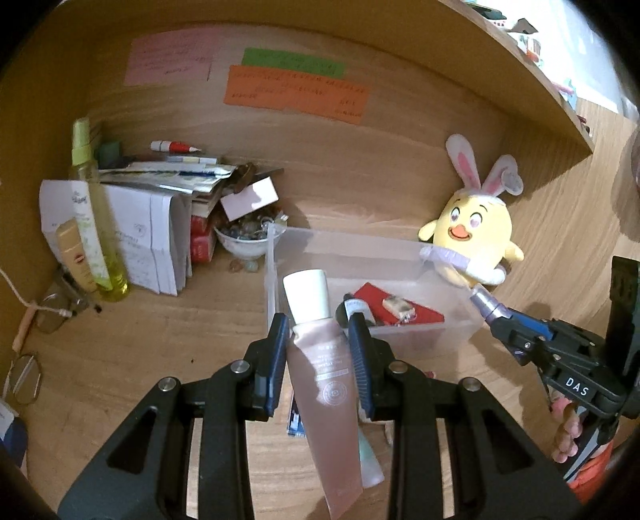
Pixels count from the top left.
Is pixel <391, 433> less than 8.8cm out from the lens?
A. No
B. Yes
A.
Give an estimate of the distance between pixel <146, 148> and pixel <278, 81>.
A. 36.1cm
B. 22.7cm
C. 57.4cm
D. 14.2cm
B.
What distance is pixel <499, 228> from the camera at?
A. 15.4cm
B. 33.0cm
B.
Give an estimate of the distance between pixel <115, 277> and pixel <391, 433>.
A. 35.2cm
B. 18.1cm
A.
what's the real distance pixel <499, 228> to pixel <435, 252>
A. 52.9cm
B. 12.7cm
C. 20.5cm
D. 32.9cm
B.
